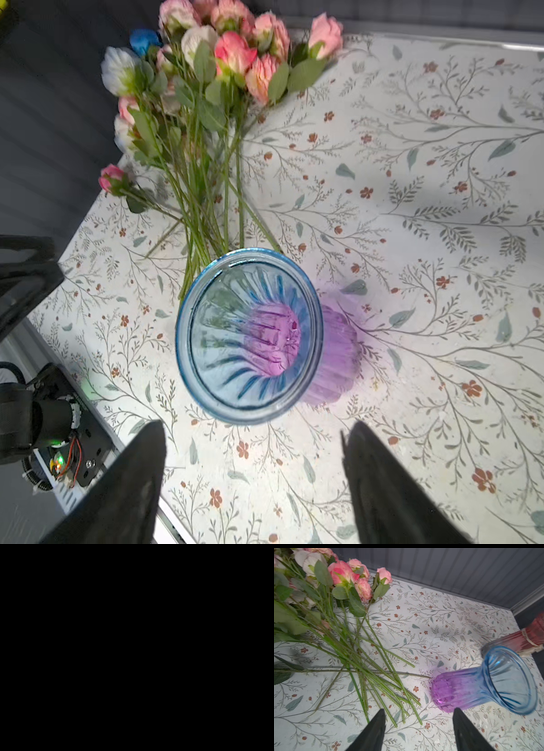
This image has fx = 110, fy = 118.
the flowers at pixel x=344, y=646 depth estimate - 32.4cm.
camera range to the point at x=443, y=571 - 51.7cm.
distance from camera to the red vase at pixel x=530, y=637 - 30.3cm.
